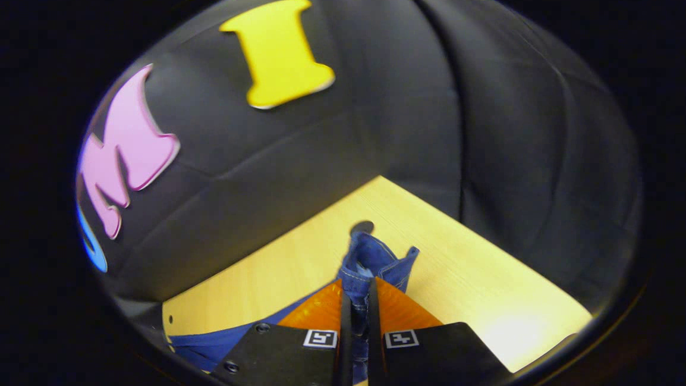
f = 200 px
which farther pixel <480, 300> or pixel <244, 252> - pixel <244, 252>
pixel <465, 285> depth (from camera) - 208 millimeters
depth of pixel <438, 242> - 297 millimeters
